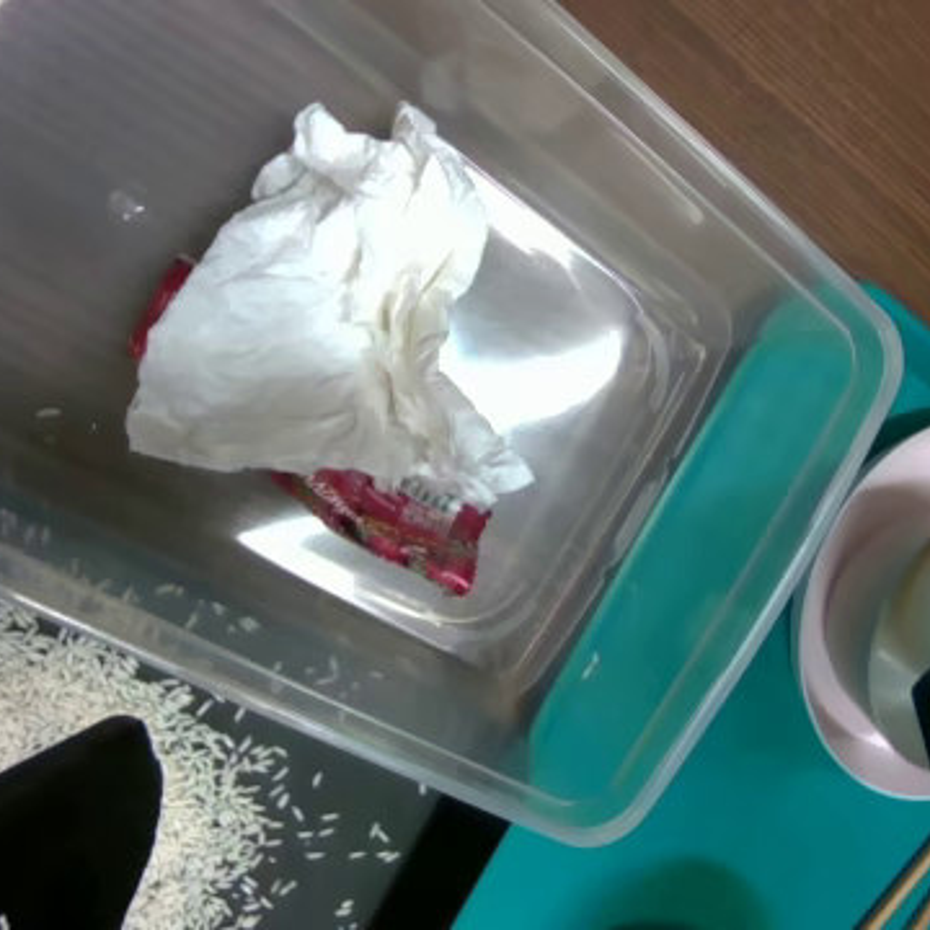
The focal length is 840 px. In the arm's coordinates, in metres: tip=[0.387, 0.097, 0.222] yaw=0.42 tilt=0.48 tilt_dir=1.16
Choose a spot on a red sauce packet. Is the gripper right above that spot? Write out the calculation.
Red sauce packet: pixel (409, 525)
Spot straight below the gripper: (351, 493)
Offset right in the image: about 0.018 m
Offset up in the image: about -0.013 m
Image right, in the arm's axes = (cos(yaw), sin(yaw)) = (cos(0.42), sin(0.42)) = (0.913, 0.408)
Image up, in the arm's axes = (-sin(yaw), cos(yaw)) = (-0.408, 0.913)
Move = offset right * image right + offset up * image up = 0.018 * (0.913, 0.408) + (-0.013) * (-0.408, 0.913) = (0.022, -0.005) m
New position = tip + move = (0.387, 0.097) + (0.022, -0.005) = (0.409, 0.092) m
Distance to move = sqrt(0.022^2 + (-0.005)^2) = 0.023 m
Lined up (within 0.02 m)? 0.023 >= 0.02, so no
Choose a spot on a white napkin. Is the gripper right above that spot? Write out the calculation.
White napkin: pixel (293, 383)
Spot straight below the gripper: (351, 493)
Offset right in the image: about -0.017 m
Offset up in the image: about 0.035 m
Image right, in the arm's axes = (cos(yaw), sin(yaw)) = (cos(0.42), sin(0.42)) = (0.913, 0.408)
Image up, in the arm's axes = (-sin(yaw), cos(yaw)) = (-0.408, 0.913)
Move = offset right * image right + offset up * image up = -0.017 * (0.913, 0.408) + 0.035 * (-0.408, 0.913) = (-0.030, 0.025) m
New position = tip + move = (0.387, 0.097) + (-0.030, 0.025) = (0.357, 0.122) m
Distance to move = sqrt((-0.030)^2 + 0.025^2) = 0.039 m
Lined up (within 0.02 m)? 0.039 >= 0.02, so no
